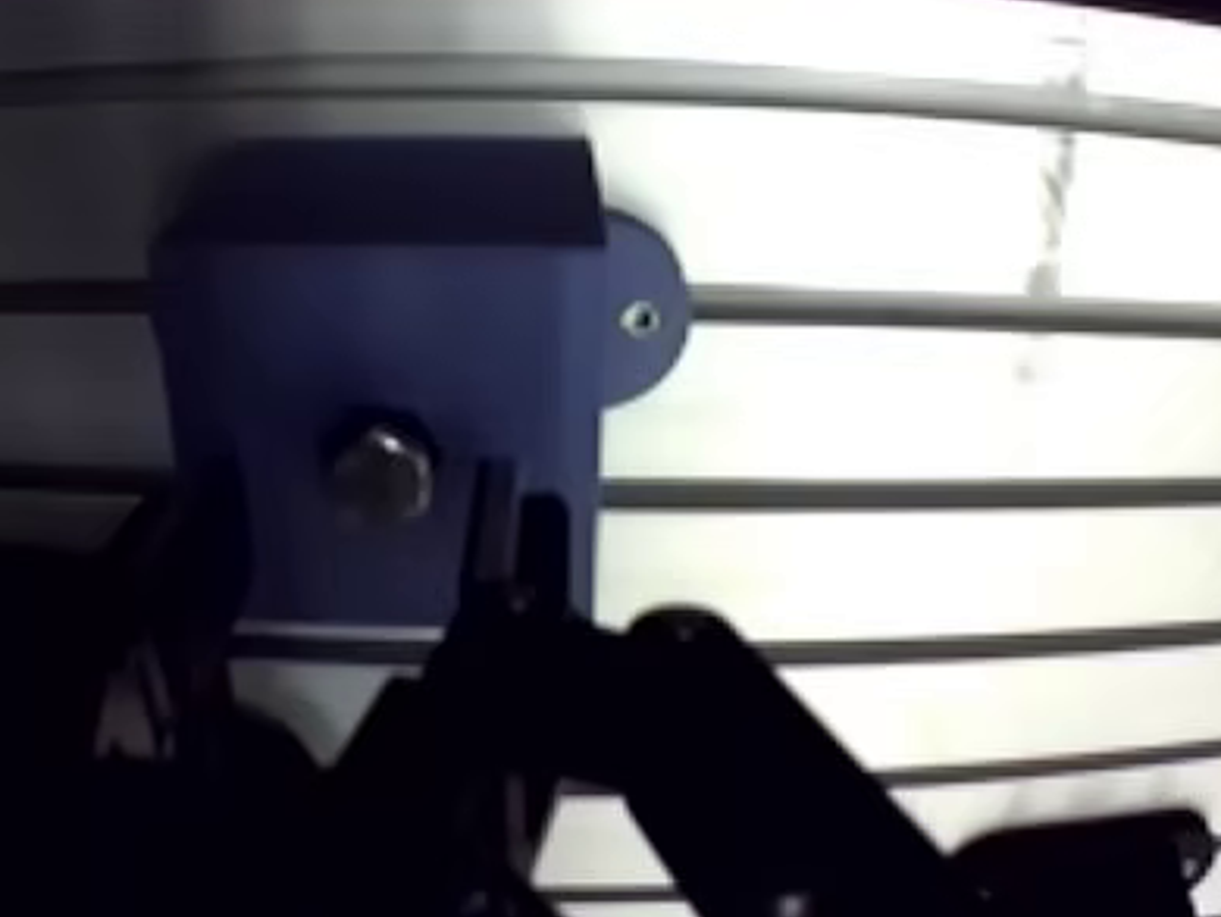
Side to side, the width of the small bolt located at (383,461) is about 0.7 inches.
